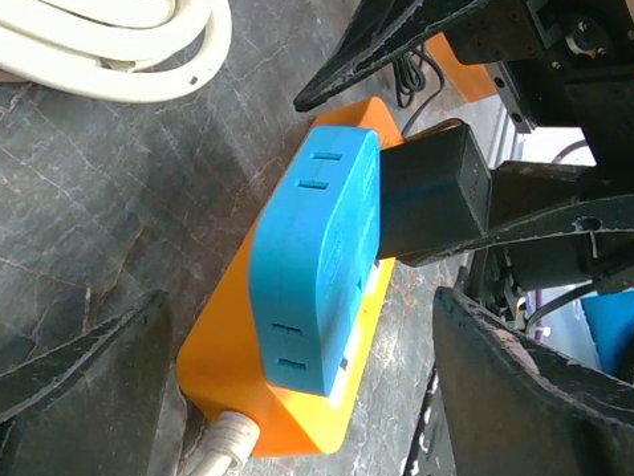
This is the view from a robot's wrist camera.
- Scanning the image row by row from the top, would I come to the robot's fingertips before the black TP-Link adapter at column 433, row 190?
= no
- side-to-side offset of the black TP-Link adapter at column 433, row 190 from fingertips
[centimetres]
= right: 4.0
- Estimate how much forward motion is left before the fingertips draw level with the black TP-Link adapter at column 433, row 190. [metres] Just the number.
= 0.039
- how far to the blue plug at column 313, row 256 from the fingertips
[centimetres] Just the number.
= 3.0
